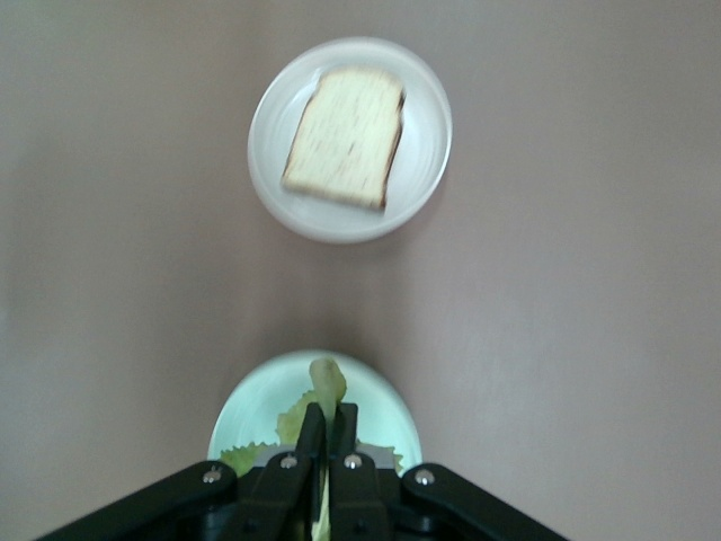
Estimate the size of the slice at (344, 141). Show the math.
True size ≈ 13.8 cm
Edges: (332, 198), (361, 65)
Apparent size = √((361 - 332)² + (198 - 65)²) = 136 px
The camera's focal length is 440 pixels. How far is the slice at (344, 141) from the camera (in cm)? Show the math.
Distance = focal length × true size / apparent size = 440 × 13.8 / 136 = 44.6 cm
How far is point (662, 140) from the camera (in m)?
0.402
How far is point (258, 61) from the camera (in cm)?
47.0
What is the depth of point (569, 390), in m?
0.392
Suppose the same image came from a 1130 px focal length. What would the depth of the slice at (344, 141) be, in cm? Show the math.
Distance = focal length × true size / apparent size = 1130 × 13.8 / 136 = 114.7 cm
